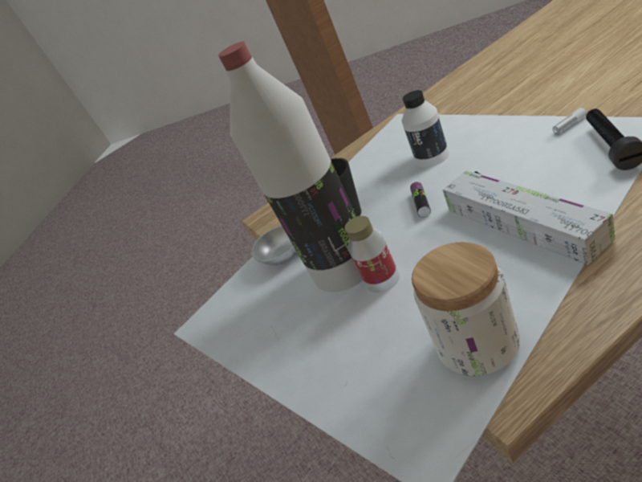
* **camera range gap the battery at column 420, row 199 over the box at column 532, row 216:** 5 in.
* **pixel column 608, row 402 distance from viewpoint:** 52 in.
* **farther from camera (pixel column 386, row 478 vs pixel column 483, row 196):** Pixel column 386, row 478.
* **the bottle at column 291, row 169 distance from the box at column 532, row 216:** 11 in.
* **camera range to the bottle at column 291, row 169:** 22 in.
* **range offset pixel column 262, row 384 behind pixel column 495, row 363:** 5 in.
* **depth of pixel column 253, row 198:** 116 in.
